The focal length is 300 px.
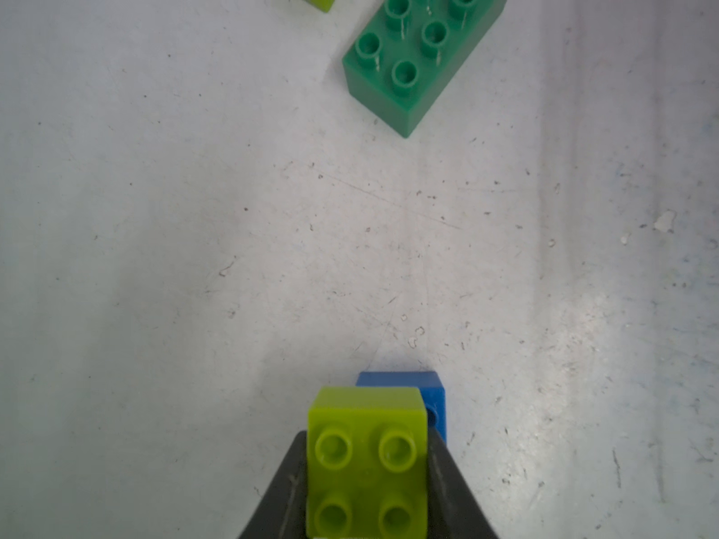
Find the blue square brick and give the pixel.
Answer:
(429, 396)

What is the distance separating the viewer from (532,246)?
112 millimetres

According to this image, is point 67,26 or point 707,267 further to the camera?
point 67,26

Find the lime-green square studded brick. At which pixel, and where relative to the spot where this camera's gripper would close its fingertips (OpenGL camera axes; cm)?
(366, 461), offset (0.0, 0.8, 2.3)

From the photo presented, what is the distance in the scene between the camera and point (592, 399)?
10.9cm

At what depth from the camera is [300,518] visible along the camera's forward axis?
72 mm

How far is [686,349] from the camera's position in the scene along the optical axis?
107 millimetres

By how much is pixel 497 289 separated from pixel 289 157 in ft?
0.304

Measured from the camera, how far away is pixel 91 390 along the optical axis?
0.124 m

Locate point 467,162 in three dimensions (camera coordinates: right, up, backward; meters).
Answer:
(0.041, 0.038, -0.115)

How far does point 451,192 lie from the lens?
4.52 inches

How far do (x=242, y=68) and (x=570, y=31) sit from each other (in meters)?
0.127

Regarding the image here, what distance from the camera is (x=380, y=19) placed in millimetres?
102

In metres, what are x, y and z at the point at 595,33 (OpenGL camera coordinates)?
(0.089, 0.083, -0.112)

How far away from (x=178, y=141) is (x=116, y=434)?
0.371 feet

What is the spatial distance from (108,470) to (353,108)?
0.547 ft

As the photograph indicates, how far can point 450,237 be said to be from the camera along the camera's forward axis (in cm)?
11.4
